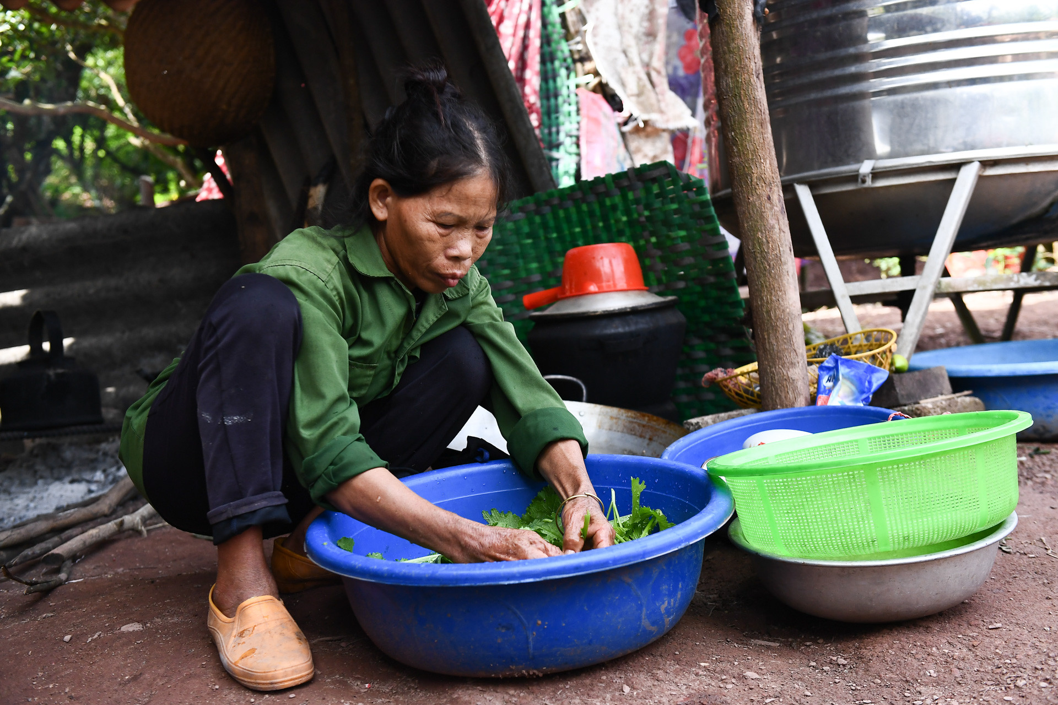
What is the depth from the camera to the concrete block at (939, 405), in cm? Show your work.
Edges: (894, 409), (981, 401)
Real size parallel to the image plane ≈ 26.1 cm
Size in pixels = √((981 - 894)² + (409 - 401)²) = 87 px
Focal length ≈ 770 px
Distance = focal length × real size / size in pixels = 770 × 26.1 / 87 = 231.0 cm
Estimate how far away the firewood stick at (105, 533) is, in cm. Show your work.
Edges: (47, 563), (157, 513)
Real size parallel to the image plane ≈ 36.1 cm
Size in pixels = √((157 - 47)² + (563 - 513)²) = 121 px
Distance = focal length × real size / size in pixels = 770 × 36.1 / 121 = 229.7 cm
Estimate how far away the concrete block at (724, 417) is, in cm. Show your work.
Edges: (685, 428), (754, 407)
Real size parallel to the image plane ≈ 21.3 cm
Size in pixels = √((754 - 685)² + (428 - 407)²) = 72 px
Distance = focal length × real size / size in pixels = 770 × 21.3 / 72 = 227.8 cm
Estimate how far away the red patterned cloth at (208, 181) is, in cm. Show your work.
Edges: (221, 149), (201, 201)
Real size parallel to the image plane ≈ 38.4 cm
Size in pixels = √((221 - 201)² + (201 - 149)²) = 56 px
Distance = focal length × real size / size in pixels = 770 × 38.4 / 56 = 528.0 cm
